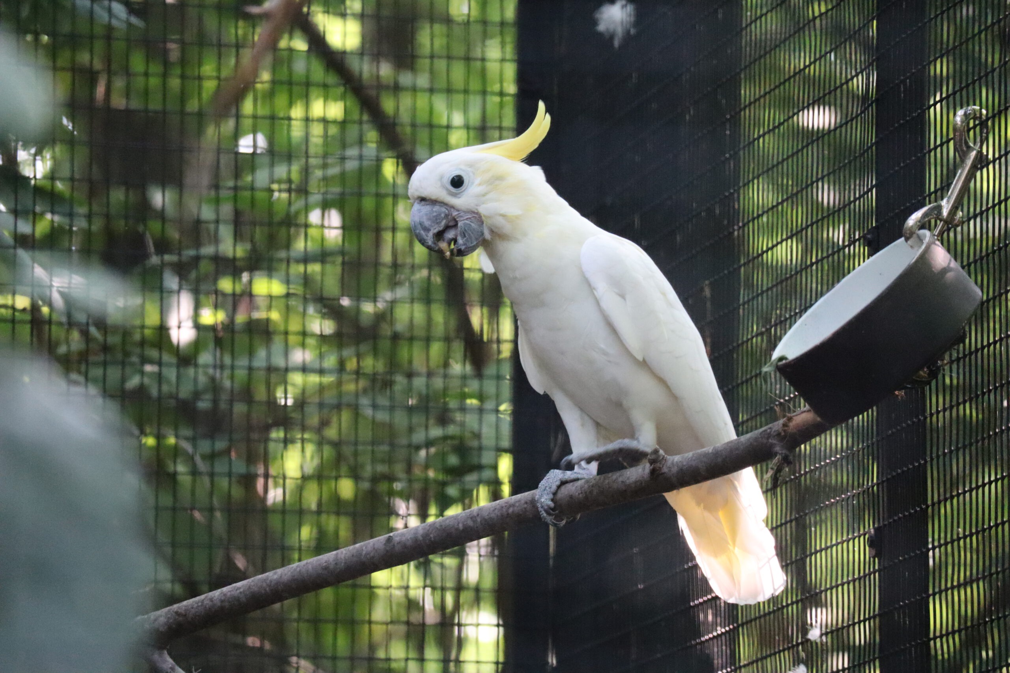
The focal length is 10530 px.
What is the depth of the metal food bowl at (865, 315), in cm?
607.6
